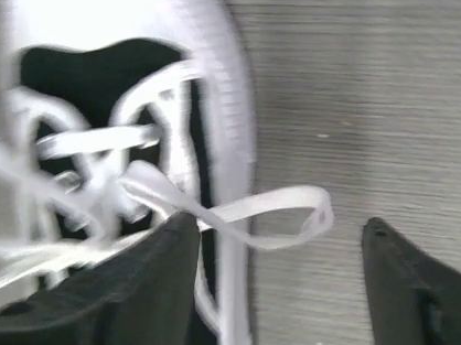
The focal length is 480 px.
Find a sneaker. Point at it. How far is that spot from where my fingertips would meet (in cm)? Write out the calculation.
Where the fingertips would meet: pixel (278, 226), depth ≈ 14.9 cm
Sneaker: pixel (128, 104), depth ≈ 17.9 cm
Forward = object depth - fingertip depth = 17.9 - 14.9 = 3.0 cm
Right of the fingertips ≈ -5.7 cm
Down from the fingertips ≈ -4.3 cm
Total distance = √(forward² + right² + down²) = √(3.0² + (-5.7)² + (-4.3)²) = 7.7 cm
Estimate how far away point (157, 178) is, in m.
0.180
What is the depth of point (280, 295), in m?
0.231
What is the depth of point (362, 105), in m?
0.205
